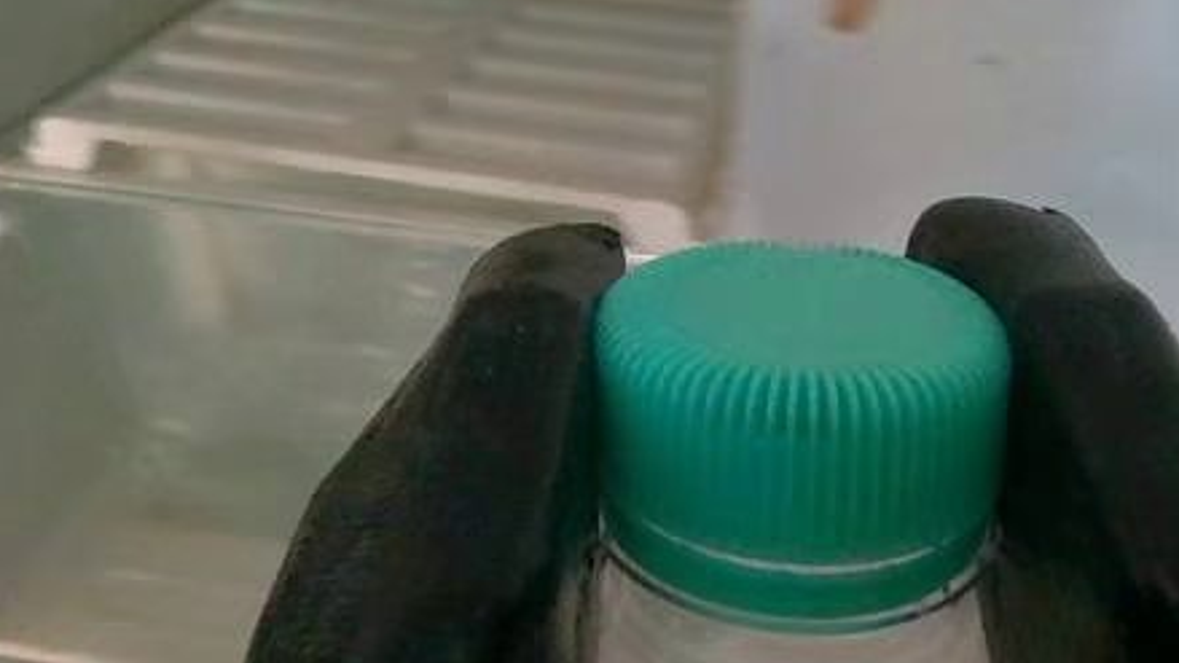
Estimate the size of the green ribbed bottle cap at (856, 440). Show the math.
Actual size ≈ 2.7 cm
Endpoints: (601, 423), (1000, 450)
Apparent size = √((1000 − 601)² + (450 − 423)²) = 400 px
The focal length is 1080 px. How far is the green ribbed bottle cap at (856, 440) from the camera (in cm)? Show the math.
Depth = focal length × actual size ÷ apparent size = 1080 × 2.7 ÷ 400 = 7.3 cm
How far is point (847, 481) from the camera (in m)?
0.067
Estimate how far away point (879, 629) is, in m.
0.072
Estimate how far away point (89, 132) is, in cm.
48.9
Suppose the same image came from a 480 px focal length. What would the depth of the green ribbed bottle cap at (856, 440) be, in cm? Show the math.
Depth = focal length × actual size ÷ apparent size = 480 × 2.7 ÷ 400 = 3.2 cm
